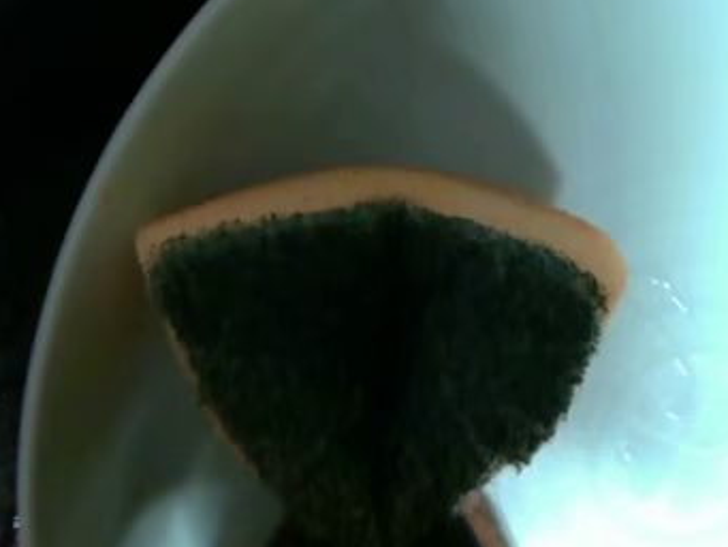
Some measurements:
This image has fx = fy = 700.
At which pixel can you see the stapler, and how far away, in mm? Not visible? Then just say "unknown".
unknown
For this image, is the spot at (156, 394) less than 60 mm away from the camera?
no
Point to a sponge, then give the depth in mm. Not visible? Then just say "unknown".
(372, 366), 75 mm
